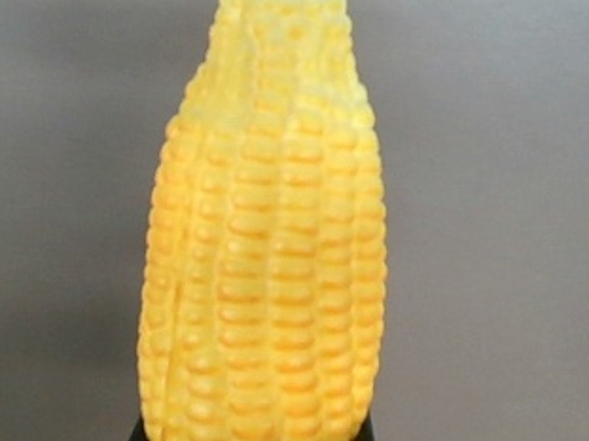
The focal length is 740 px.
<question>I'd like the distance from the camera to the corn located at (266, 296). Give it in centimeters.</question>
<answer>Maybe 12 centimeters.</answer>
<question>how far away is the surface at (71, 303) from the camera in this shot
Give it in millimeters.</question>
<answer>That's 385 millimeters.</answer>
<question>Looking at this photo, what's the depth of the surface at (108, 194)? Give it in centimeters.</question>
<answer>About 36 centimeters.</answer>
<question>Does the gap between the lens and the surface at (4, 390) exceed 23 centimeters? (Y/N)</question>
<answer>Y</answer>
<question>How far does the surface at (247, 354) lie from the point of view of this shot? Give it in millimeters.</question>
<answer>Close to 120 millimeters.</answer>
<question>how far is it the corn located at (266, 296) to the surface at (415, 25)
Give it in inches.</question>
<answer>Somewhere around 9 inches.</answer>
